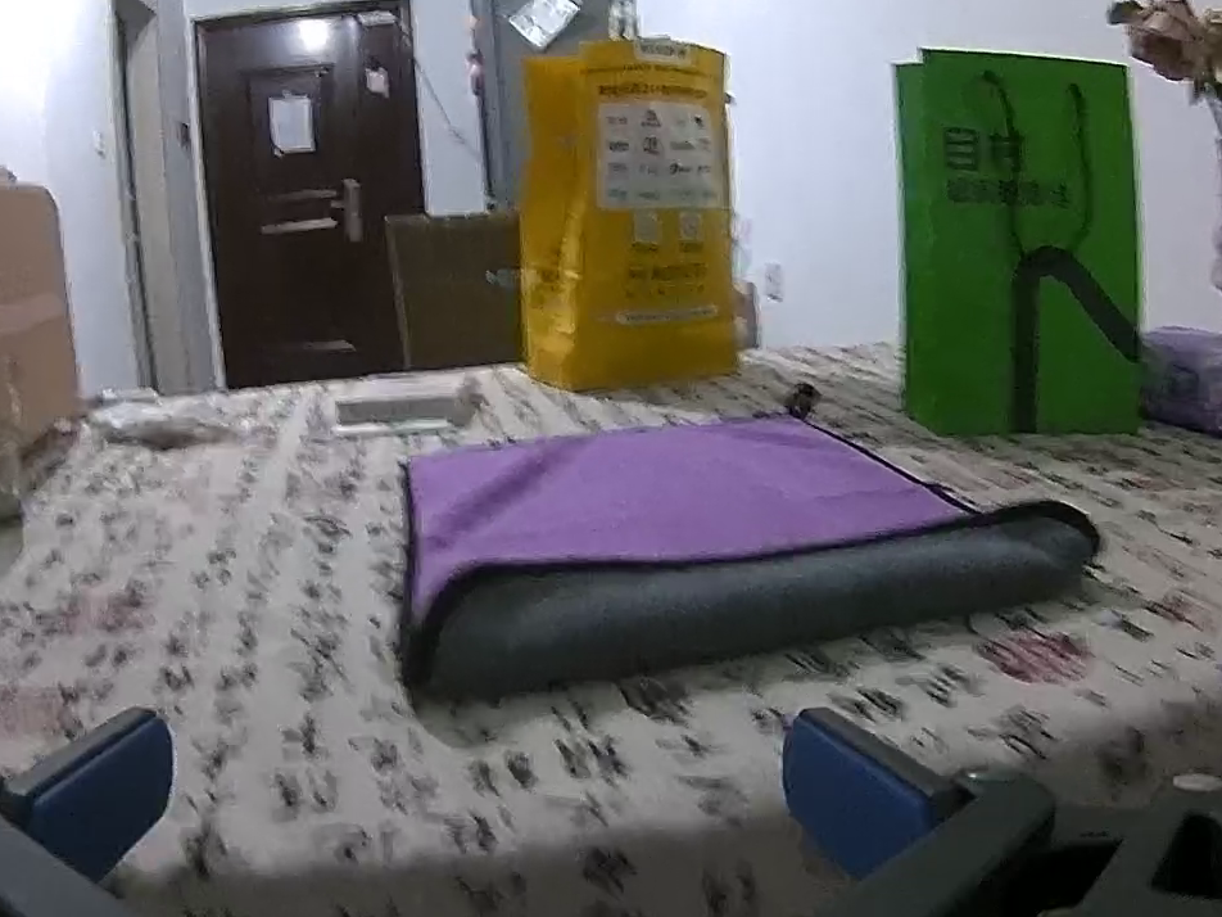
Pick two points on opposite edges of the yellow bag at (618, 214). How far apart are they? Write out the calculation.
True size ≈ 19.7 cm
Endpoints: (519, 219), (732, 209)
Size in the image = √((732 - 519)² + (219 - 209)²) = 213 px
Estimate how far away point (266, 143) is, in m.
4.682
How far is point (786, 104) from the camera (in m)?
1.989
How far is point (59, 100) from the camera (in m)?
2.804
